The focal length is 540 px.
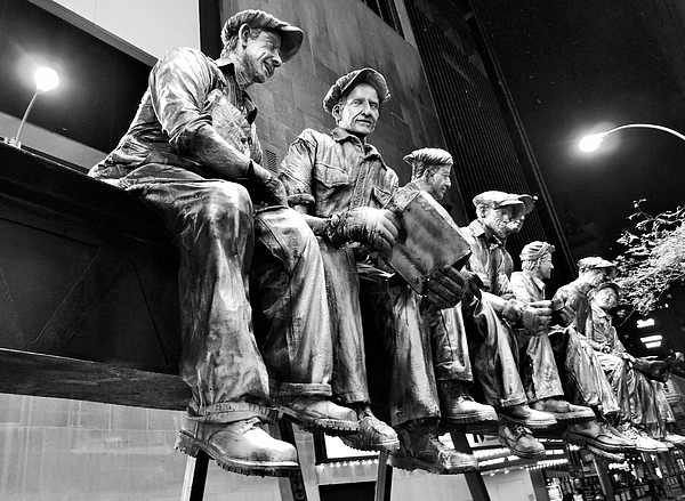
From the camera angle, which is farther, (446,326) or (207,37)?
(207,37)

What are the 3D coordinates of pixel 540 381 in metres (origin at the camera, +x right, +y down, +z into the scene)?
(1.52, 1.01, 4.18)

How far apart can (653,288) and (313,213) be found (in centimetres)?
831

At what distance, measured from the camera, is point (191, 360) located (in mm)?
1726

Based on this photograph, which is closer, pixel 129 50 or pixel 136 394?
pixel 136 394

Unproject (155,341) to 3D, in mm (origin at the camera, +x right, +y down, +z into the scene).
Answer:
(-656, 321, 1910)

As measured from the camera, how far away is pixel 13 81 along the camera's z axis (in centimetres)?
446

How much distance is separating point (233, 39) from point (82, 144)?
8.88 feet

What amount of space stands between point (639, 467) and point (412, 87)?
1257 cm

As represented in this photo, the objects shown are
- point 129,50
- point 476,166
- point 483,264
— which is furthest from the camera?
point 476,166

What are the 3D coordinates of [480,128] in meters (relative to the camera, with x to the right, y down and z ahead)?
(4.35, -3.86, 17.17)

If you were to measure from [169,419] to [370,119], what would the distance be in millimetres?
2869

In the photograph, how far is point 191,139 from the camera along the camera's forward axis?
1.94m

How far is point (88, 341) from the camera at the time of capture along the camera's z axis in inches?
67.6

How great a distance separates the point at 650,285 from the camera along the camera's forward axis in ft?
29.6

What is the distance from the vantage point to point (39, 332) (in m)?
1.61

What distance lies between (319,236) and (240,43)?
1018mm

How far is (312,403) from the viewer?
183 centimetres

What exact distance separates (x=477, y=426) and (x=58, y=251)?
2.31 meters

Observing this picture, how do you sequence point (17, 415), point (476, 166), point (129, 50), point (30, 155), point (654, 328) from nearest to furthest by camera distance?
point (30, 155) → point (17, 415) → point (129, 50) → point (476, 166) → point (654, 328)

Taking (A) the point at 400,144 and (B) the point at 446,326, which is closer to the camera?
(B) the point at 446,326

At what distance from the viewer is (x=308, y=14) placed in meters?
8.71

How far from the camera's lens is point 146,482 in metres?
4.02
